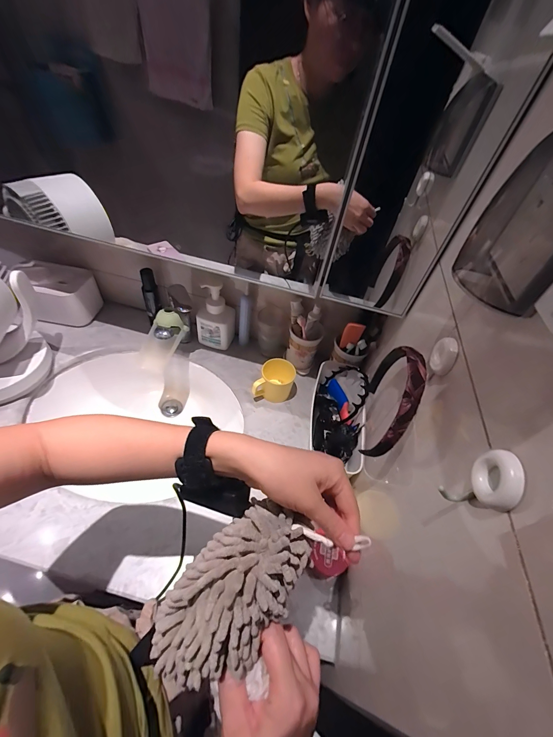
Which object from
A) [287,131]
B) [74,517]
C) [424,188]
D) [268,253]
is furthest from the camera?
[268,253]

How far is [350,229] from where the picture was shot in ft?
2.46

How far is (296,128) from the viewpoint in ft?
2.62

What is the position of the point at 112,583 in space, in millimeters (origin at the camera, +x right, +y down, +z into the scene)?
(-251, 328, 463)

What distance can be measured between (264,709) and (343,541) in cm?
12.6

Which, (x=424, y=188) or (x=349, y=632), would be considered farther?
(x=424, y=188)

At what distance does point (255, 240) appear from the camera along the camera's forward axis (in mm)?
1012

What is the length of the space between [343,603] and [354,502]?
13.14 inches

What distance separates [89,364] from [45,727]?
0.69m

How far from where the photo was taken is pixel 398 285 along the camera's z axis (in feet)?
1.93

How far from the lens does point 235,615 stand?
0.708ft

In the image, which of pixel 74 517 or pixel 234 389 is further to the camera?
pixel 234 389

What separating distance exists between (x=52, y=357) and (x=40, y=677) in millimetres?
656

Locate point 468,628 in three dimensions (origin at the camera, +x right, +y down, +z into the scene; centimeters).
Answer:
(30.0, 40.6, 47.4)

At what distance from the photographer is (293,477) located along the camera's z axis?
0.25m

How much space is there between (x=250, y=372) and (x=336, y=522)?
1.764 feet

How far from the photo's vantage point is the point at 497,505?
8.46 inches

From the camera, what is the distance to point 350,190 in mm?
405

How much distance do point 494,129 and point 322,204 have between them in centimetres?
37.4

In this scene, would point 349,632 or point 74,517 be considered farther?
point 74,517

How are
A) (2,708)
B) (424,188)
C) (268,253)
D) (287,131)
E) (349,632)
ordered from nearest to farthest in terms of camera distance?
1. (2,708)
2. (349,632)
3. (424,188)
4. (287,131)
5. (268,253)

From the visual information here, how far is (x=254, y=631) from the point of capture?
0.23 meters

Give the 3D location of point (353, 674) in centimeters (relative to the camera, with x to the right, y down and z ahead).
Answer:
(10.9, 43.5, 43.1)
